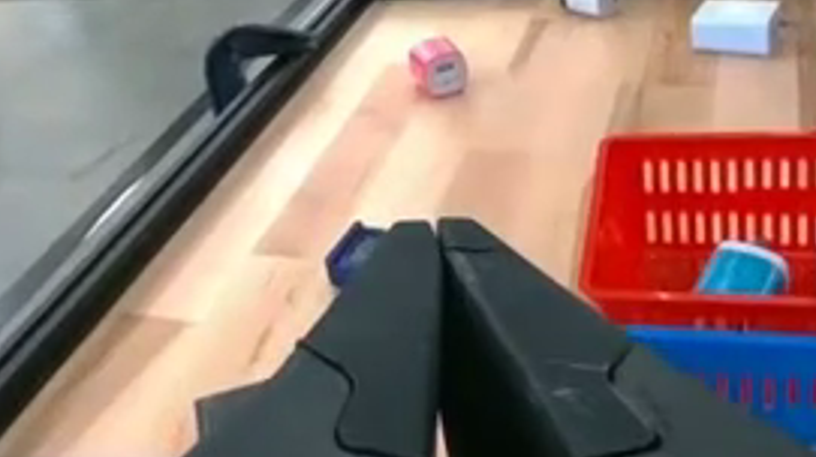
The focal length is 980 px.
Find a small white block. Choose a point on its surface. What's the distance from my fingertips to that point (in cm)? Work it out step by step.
Where the fingertips would meet: pixel (436, 257), depth ≈ 11.0 cm
Small white block: pixel (736, 22), depth ≈ 60.0 cm
Ahead = object depth - fingertip depth = 60.0 - 11.0 = 49.0 cm
Right of the fingertips ≈ 23.0 cm
Down from the fingertips ≈ -5.9 cm
Distance = sqrt(ahead^2 + right^2 + down^2) = sqrt(49.0^2 + 23.0^2 + (-5.9)^2) = 54.5 cm
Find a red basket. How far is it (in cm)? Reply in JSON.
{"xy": [694, 193], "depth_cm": 43.2}
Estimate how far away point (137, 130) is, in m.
2.523
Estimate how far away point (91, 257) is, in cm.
50.5
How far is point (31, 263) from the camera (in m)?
2.076
